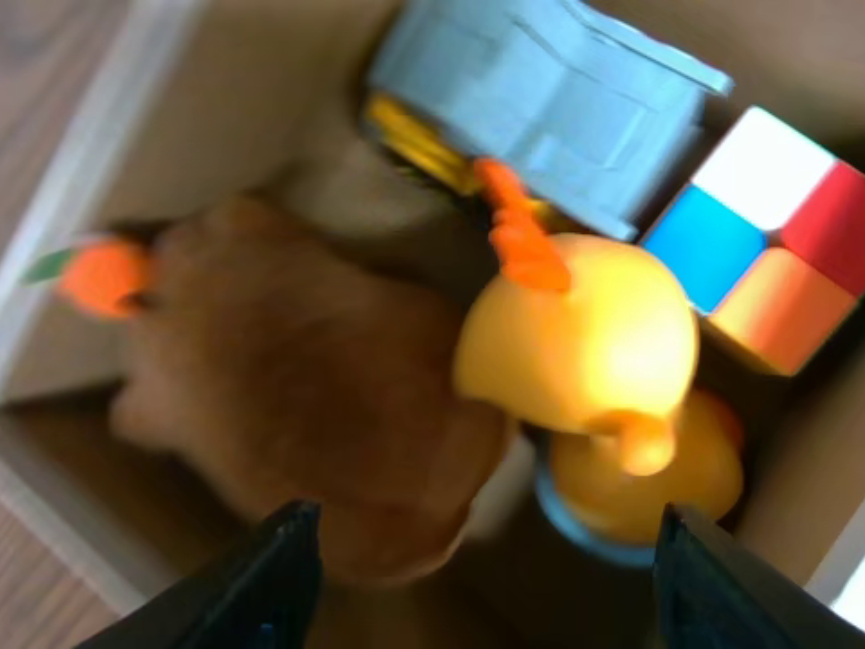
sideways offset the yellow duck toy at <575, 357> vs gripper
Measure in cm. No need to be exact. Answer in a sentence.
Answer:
I need to move sideways to line up with the yellow duck toy at <575, 357>, and the move is 2 centimetres to the right.
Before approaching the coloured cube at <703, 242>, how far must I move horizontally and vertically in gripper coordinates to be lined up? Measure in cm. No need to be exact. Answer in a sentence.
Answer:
The sideways and vertical offset from the gripper's axis to the coloured cube at <703, 242> is 6 centimetres to the right and 3 centimetres up.
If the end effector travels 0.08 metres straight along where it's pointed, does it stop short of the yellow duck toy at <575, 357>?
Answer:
No
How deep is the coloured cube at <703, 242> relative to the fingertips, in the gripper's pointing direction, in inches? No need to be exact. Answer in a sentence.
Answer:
Along the tool axis, the coloured cube at <703, 242> sits beyond the tool tip by 3 inches.
